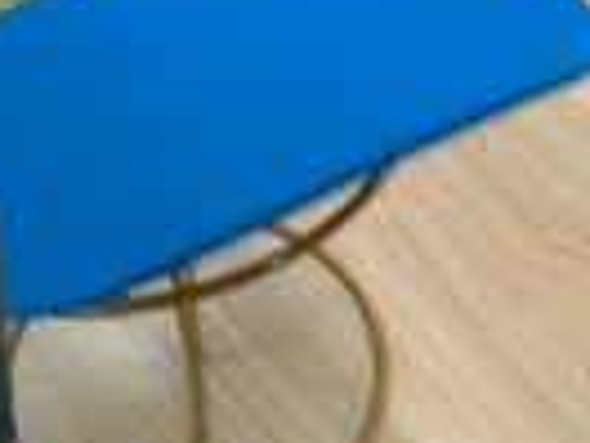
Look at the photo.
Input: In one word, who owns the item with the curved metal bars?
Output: Unknown
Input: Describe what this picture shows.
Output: A flat, bright blue surface covers the upper part of the view, with curved gold-coloured metal bars below it and a pale, wood-grained surface beneath.
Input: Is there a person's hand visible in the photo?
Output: No, there is no hand visible in the photo.
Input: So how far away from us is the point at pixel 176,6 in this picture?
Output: 6.8 in
